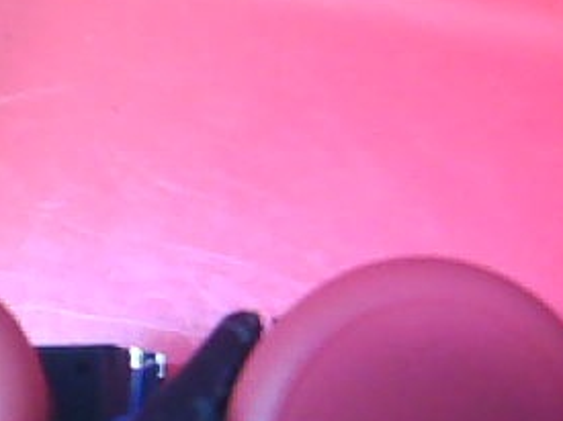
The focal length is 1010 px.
Pixel (119, 391) is how far from pixel (97, 19)?
A. 3.5 inches
B. 1.6 inches
A. 3.5 inches
Is pixel (172, 50) farther from the camera than pixel (357, 315)?
A. No
B. Yes
B. Yes
In this picture, how far from the camera is pixel (559, 352)?
A. 6.3 inches
B. 3.6 inches
C. 2.0 inches
D. 1.2 inches
B. 3.6 inches
